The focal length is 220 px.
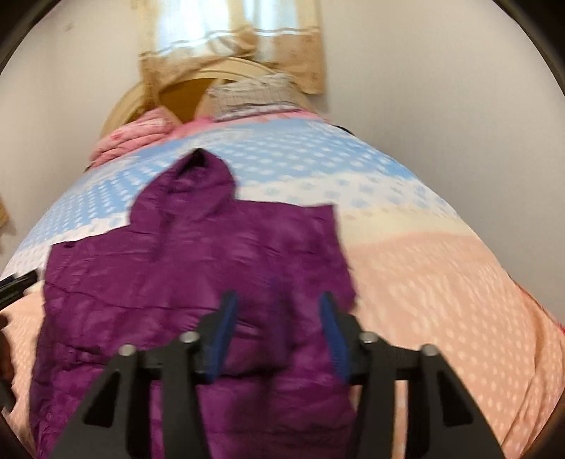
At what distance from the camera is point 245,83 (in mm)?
1210

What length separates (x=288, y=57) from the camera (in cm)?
121.6

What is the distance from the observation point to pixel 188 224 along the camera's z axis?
1.071 feet

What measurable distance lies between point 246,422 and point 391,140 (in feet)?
6.204

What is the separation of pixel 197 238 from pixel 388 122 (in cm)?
177.0

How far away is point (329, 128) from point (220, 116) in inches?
30.20

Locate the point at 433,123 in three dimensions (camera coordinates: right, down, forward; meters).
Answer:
(0.961, -0.722, 0.925)

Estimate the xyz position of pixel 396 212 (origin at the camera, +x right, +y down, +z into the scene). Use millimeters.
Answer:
(204, -49, 328)

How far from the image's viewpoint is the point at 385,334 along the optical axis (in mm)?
177

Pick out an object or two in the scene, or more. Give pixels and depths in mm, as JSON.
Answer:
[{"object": "jacket", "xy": [211, 268], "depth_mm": 247}]

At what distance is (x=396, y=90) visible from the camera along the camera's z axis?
44.65 inches

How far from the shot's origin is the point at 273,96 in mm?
1215

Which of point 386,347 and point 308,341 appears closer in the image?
point 386,347

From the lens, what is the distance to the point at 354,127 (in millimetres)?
1598

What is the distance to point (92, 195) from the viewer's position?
582 millimetres

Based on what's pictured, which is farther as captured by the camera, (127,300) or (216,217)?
(216,217)

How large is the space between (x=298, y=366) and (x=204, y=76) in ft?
5.752

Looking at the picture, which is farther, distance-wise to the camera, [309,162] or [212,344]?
[309,162]
